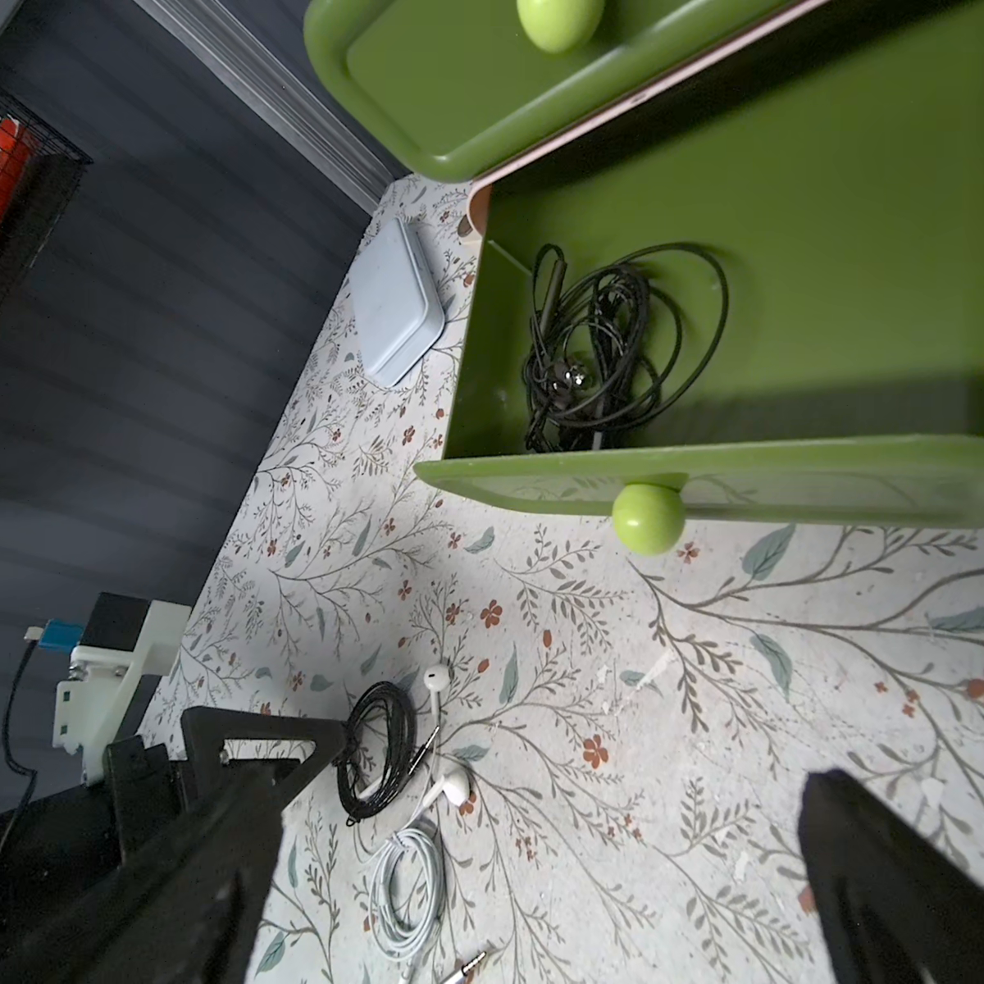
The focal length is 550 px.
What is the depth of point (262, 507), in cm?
62.4
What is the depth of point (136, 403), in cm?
61.5
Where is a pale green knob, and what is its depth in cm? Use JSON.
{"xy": [648, 507], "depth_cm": 17.3}
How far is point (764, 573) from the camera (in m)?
0.252
